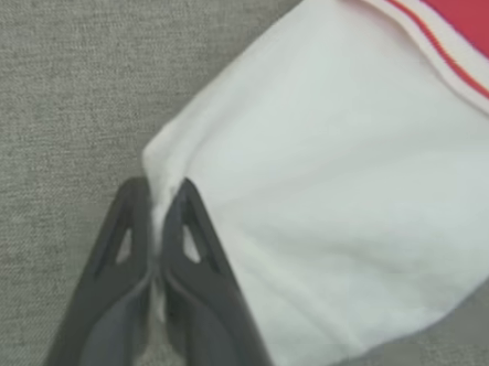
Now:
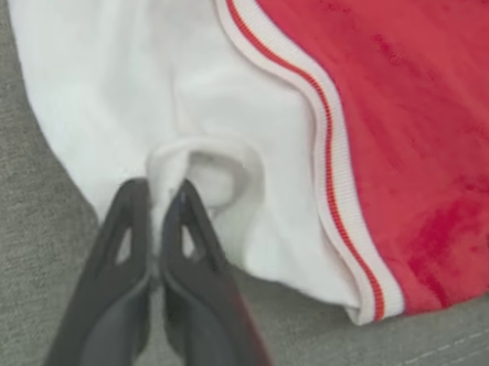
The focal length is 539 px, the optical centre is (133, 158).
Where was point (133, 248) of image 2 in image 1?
on the gripper
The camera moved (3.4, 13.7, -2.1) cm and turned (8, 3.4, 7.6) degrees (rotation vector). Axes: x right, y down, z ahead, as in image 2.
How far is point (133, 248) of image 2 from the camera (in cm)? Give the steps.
Match in image 1: it moves with the camera, so can't triangulate
Depth ≈ 8.5 cm
